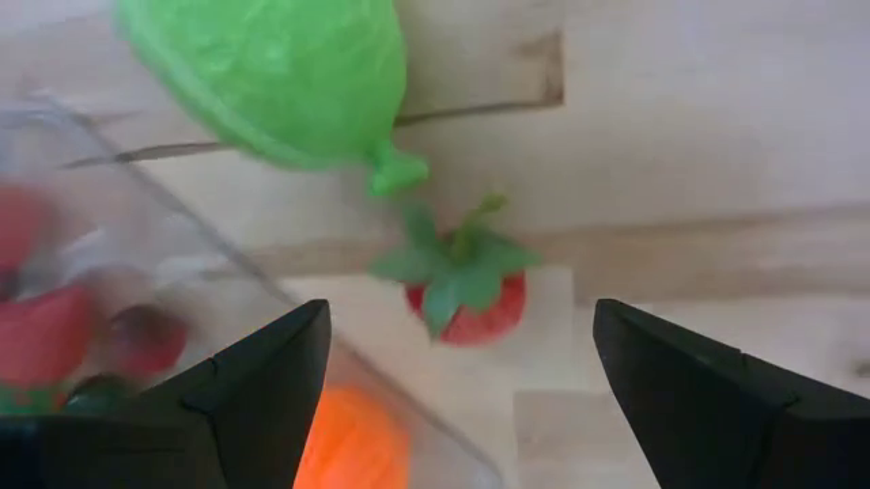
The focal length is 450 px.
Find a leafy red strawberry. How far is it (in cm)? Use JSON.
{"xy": [46, 323], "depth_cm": 15.2}
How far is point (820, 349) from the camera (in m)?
0.119
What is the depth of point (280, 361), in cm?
7.6
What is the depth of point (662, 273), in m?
0.121
